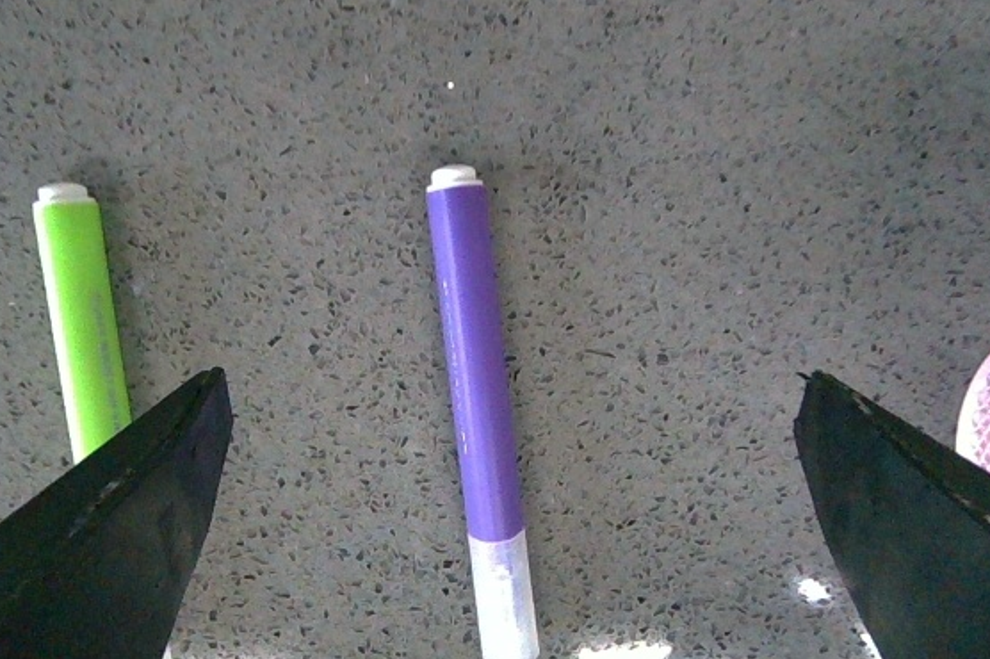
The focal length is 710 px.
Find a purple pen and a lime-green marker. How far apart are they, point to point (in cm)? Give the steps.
Purple pen: pixel (456, 195), depth ≈ 18.1 cm
Lime-green marker: pixel (70, 223), depth ≈ 17.9 cm
Offset in the image plane ≈ 9.8 cm
Depth offset = 18.1 − 17.9 = 0.2 cm
Distance = √(offset in the image plane² + depth offset²) = √(9.8² + 0.2²) = 9.8 cm
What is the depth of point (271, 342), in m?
0.192
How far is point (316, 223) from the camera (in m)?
0.192
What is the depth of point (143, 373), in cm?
19.1
